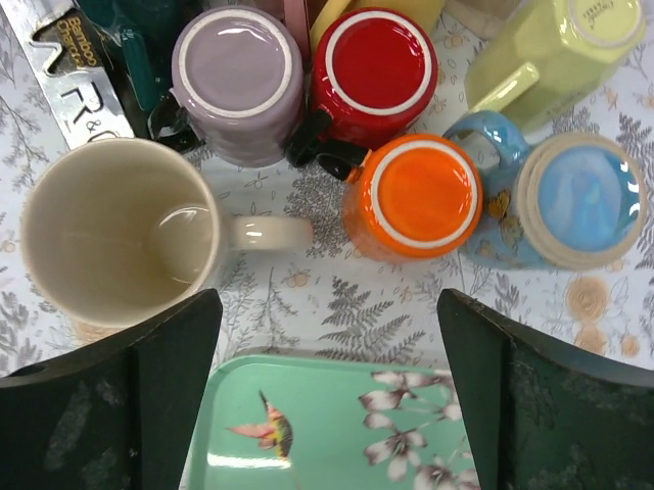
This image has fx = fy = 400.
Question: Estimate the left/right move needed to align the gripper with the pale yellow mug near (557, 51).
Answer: right: 14.5 centimetres

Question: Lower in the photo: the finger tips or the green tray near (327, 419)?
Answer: the green tray near (327, 419)

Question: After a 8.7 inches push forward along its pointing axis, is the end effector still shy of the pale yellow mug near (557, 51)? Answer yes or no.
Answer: no

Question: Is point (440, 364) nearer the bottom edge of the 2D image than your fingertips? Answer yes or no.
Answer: yes

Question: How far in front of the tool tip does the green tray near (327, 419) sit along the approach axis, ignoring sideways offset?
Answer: 2.2 centimetres

